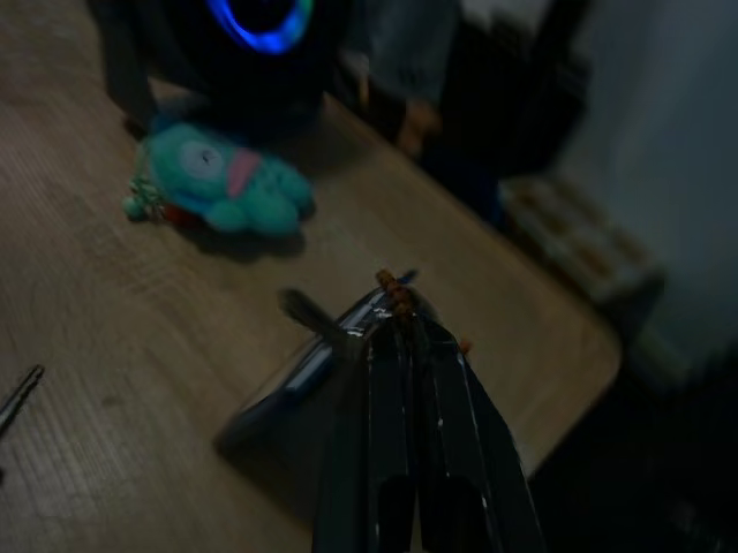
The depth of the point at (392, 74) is 96.5 centimeters.
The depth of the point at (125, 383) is 22.7 centimeters.
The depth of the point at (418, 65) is 94.2 centimeters.
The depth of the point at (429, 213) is 35.8 centimeters.
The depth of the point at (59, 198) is 28.9 centimeters.
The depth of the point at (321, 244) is 31.4 centimeters.
